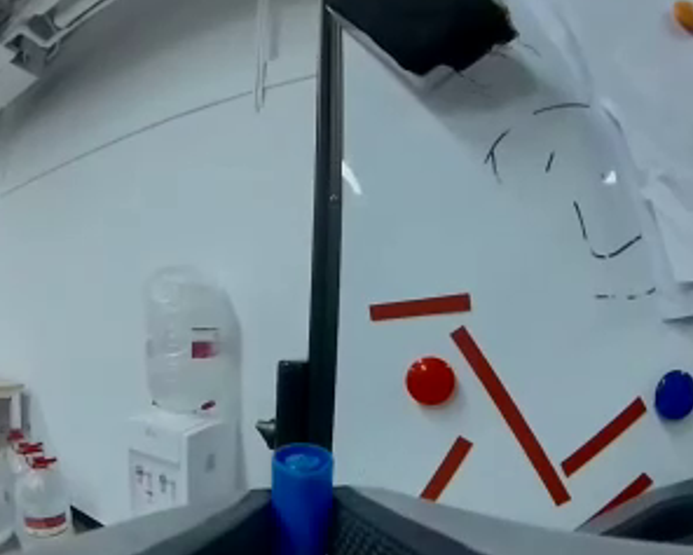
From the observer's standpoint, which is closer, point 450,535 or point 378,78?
point 450,535

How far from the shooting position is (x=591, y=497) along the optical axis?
0.577 feet

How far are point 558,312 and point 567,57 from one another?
0.580 ft

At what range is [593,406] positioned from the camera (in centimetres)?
18.6

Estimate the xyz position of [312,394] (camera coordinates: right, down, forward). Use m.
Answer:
(-0.022, 0.080, 0.231)

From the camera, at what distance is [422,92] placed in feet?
0.803

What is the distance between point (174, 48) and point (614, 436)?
88.15 inches

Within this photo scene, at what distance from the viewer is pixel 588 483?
178 millimetres

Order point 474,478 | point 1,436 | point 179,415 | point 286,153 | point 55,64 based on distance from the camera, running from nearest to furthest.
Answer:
1. point 474,478
2. point 179,415
3. point 286,153
4. point 1,436
5. point 55,64

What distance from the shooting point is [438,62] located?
0.210 meters

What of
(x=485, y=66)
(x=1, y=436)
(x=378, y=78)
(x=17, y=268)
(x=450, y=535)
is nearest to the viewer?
(x=450, y=535)

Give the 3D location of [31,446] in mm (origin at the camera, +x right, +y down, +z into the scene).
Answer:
(-1581, 835, 1240)

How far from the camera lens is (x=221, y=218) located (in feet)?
4.371

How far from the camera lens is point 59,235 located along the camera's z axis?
169.4 centimetres

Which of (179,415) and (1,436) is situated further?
(1,436)

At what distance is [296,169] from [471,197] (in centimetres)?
112.9

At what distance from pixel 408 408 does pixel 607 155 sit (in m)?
0.208

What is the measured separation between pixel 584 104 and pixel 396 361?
0.215m

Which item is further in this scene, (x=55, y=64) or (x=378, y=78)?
(x=55, y=64)

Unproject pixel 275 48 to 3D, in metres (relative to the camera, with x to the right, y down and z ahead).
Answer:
(-0.281, -1.007, 1.398)

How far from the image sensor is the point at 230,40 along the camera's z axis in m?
1.490

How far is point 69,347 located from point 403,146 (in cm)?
204.4

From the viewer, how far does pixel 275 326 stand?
119.4 cm
